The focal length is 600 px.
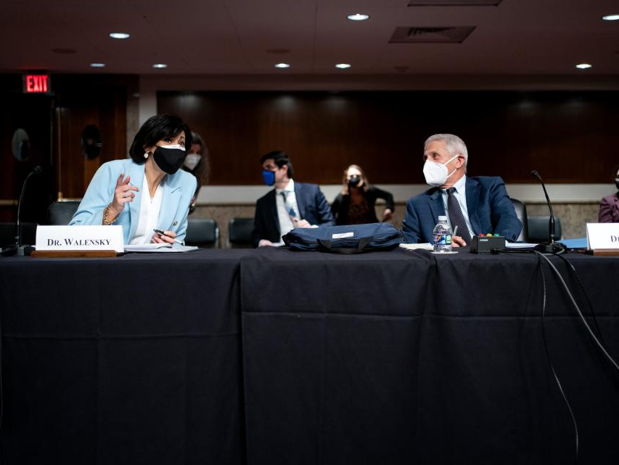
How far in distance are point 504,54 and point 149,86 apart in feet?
15.1

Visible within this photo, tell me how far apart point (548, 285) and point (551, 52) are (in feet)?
19.0

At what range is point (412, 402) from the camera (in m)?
1.77

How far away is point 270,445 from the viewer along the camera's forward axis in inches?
69.1

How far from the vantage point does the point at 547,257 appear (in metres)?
1.84

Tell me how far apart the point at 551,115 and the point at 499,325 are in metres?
7.37

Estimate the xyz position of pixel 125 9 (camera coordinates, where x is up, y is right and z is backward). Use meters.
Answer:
(1.91, -1.58, -5.16)

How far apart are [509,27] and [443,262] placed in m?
4.68

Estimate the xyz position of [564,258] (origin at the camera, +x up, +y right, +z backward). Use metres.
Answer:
(-0.08, 0.77, -1.81)

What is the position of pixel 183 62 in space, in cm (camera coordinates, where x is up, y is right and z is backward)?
(204, -151, -726)

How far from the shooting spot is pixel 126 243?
8.79ft

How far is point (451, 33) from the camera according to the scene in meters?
5.98

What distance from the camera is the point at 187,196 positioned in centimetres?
284

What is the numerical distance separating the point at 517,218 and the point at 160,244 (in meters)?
1.80

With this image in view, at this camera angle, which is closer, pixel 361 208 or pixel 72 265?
pixel 72 265

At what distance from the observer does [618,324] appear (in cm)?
179

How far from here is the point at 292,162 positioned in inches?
328

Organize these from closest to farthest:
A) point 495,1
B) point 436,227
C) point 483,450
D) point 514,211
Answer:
point 483,450
point 436,227
point 514,211
point 495,1

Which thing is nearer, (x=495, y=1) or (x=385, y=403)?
(x=385, y=403)

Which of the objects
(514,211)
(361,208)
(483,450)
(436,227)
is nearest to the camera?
(483,450)

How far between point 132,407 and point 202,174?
8.08ft

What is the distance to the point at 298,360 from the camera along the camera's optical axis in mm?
1778

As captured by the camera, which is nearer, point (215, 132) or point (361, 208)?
point (361, 208)
